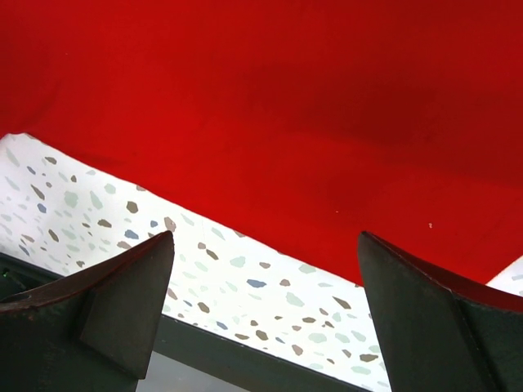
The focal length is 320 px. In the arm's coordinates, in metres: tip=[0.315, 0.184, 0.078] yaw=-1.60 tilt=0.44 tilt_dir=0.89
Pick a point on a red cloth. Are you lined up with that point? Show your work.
Red cloth: at (306, 122)
Spot straight below the gripper: (303, 170)
Error right in the picture ≈ -0.001 m
Error up in the picture ≈ 0.032 m
Picture right, in the arm's axes = (cos(yaw), sin(yaw)) = (cos(-1.60), sin(-1.60)) = (-0.029, -1.000)
Picture up, in the arm's axes = (-sin(yaw), cos(yaw)) = (1.000, -0.029)
Move = error right × picture right + error up × picture up = -0.001 × (-0.029, -1.000) + 0.032 × (1.000, -0.029) = (0.032, 0.000) m
Goal = tip + move = (0.315, 0.184) + (0.032, 0.000) = (0.347, 0.184) m
Length of the move = √(0.032² + 0.000²) = 0.032 m
Lined up (within 0.02 m)? 0.032 ≥ 0.02, so no
